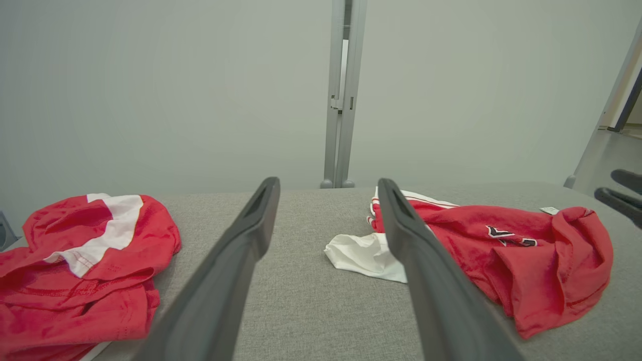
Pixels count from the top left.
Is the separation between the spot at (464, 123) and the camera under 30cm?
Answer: nope
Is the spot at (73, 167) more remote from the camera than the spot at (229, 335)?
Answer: yep
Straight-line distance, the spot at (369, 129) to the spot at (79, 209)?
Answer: 65.1cm
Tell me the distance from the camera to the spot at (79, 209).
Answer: 29.3cm
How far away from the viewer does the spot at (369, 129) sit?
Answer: 73.1cm
